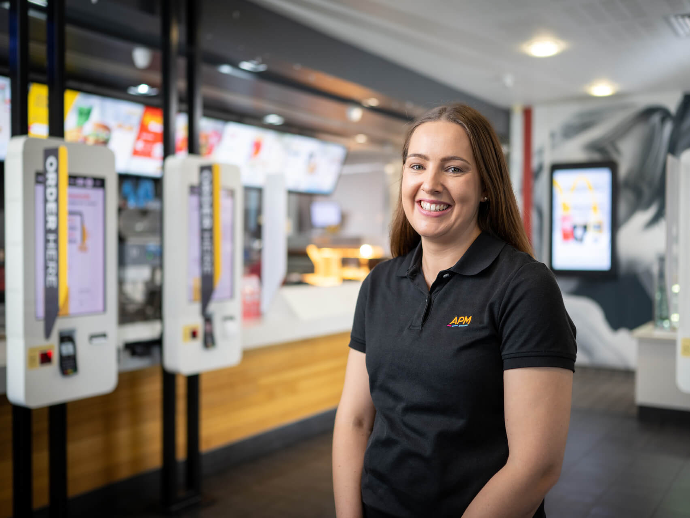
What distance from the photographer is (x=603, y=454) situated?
4250 mm

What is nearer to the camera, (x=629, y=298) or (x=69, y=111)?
(x=69, y=111)

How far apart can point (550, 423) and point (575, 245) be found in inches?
252

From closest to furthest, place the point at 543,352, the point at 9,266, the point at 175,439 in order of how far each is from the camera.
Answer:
the point at 543,352 → the point at 9,266 → the point at 175,439

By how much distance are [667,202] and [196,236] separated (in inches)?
129

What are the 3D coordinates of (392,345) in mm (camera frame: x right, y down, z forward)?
(101, 185, 1319)

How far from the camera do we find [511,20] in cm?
434

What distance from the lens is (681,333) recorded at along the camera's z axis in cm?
265

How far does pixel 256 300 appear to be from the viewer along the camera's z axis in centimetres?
450

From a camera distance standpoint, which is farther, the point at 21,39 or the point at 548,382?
the point at 21,39

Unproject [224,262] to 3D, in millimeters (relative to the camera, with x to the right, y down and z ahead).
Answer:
(-671, 17, 3448)

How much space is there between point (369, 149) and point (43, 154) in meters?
6.09

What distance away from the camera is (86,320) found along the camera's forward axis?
9.00 ft

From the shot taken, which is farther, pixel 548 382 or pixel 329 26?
pixel 329 26

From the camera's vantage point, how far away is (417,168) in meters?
1.33

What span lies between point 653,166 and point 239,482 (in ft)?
18.0

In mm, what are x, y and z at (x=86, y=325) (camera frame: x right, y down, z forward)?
(-1138, 291, 2740)

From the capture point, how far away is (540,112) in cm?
737

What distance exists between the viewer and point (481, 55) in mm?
5249

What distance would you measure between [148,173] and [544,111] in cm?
471

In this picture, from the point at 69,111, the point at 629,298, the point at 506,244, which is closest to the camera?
the point at 506,244

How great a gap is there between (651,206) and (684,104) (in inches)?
43.3

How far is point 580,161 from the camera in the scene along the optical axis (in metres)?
7.08
